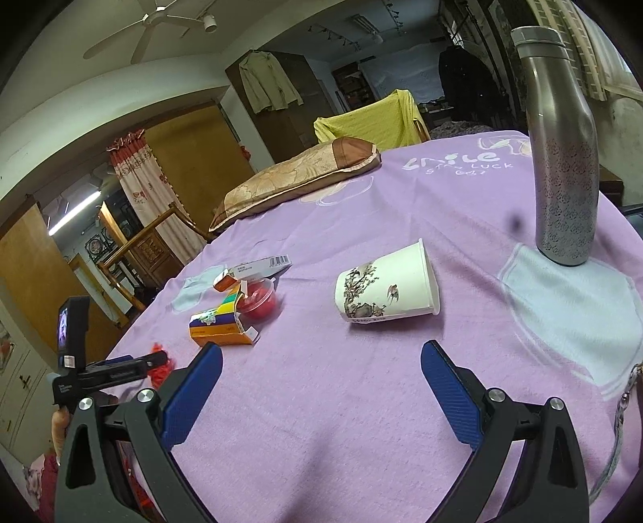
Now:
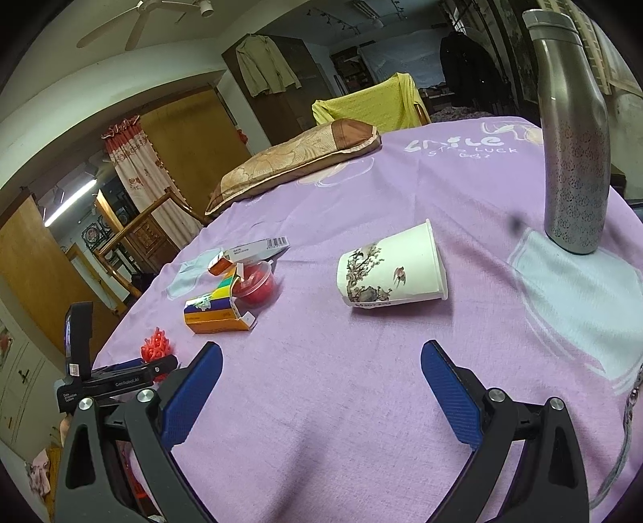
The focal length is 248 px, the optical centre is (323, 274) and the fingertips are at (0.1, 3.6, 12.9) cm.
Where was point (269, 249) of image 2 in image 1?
[271, 267]
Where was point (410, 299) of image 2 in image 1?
[403, 314]
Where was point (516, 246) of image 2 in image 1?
[506, 261]
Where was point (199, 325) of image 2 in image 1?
[204, 339]
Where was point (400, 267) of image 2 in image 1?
[393, 284]
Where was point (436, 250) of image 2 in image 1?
[427, 268]
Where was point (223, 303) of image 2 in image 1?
[227, 317]
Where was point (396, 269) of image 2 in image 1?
[390, 286]
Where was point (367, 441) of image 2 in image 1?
[360, 446]
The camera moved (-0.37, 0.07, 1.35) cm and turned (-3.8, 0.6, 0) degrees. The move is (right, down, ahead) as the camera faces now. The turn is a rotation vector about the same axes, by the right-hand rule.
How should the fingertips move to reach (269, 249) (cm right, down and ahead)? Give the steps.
Match in image 1: (271, 267)
Lens distortion: small
With the camera's turn undone = (271, 267) rotated by (3.8, -0.6, 0) degrees = (268, 250)
Disparity in x = 268 - 269 = -1 px, too small to triangulate
Estimated depth ≈ 31.4 cm
Right of the camera ≈ -7.0 cm
Down from the camera ≈ -3.2 cm
From the fingertips = (right, down, depth) - fingertips = (-7.0, -3.2, 31.4) - (0.1, 3.6, 12.9) = (-7.1, -6.8, 18.5) cm
Would closing now pinch that exact spot? no
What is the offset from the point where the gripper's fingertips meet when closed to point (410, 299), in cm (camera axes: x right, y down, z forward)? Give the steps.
Match in image 1: (403, 314)
Lens distortion: small
With the camera's turn undone = (403, 314) rotated by (3.8, -0.6, 0) degrees = (399, 297)
Disparity in x = 399 - 410 = -11 px
Pixels from centre = 399 - 323 = 76 px
Depth = (focal length · move right - pixels from centre · move ahead) / disparity = (248 · (-0.37) - 76 · 1.35) / (-11) = (-91.76 - 102.6) / (-11) = -194.36 / (-11) = 17.7 cm
Right of the camera ≈ 6.5 cm
Down from the camera ≈ 1.8 cm
From the fingertips = (right, down, depth) - fingertips = (6.5, 1.8, 17.7) - (0.1, 3.6, 12.9) = (6.4, -1.8, 4.8) cm
Would closing now pinch that exact spot? no
